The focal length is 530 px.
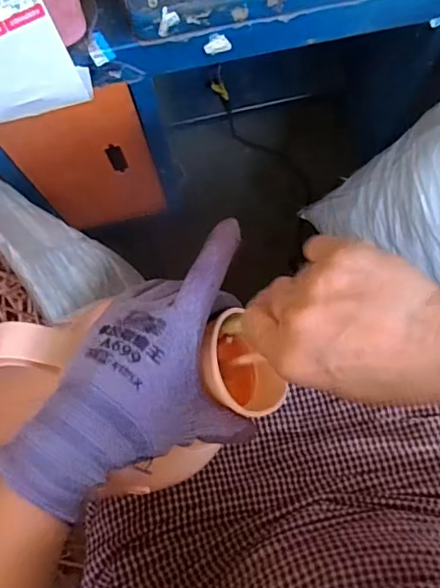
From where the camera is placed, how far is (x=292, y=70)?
33.10 inches

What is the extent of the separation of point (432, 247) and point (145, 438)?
0.486 metres

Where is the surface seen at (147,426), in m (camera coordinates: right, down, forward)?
(-0.038, 0.070, 0.285)

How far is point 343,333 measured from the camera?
25.4 cm

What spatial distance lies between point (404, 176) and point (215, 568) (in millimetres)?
499

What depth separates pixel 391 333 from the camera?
0.811 ft

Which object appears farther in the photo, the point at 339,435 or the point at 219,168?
the point at 219,168

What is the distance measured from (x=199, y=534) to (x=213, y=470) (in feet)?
0.193

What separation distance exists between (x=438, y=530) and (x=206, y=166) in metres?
0.744

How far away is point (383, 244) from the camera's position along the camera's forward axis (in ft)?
2.347

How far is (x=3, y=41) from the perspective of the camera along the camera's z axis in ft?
1.235

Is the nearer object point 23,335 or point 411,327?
point 411,327

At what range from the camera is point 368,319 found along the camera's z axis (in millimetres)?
251

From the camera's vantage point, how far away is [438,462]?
0.461 meters

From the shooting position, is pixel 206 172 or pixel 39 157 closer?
pixel 39 157

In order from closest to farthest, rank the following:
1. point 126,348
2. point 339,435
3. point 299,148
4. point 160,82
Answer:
point 126,348, point 339,435, point 160,82, point 299,148

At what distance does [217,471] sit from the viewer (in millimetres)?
494

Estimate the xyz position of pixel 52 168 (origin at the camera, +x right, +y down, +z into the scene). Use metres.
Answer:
(-0.210, -0.157, 0.687)

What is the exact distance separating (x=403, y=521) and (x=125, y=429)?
0.252 metres

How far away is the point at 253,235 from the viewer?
1.099m

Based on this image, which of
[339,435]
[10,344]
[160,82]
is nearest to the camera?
[10,344]

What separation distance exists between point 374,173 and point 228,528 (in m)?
0.504

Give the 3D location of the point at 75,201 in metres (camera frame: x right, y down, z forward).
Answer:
(-0.203, -0.130, 0.770)
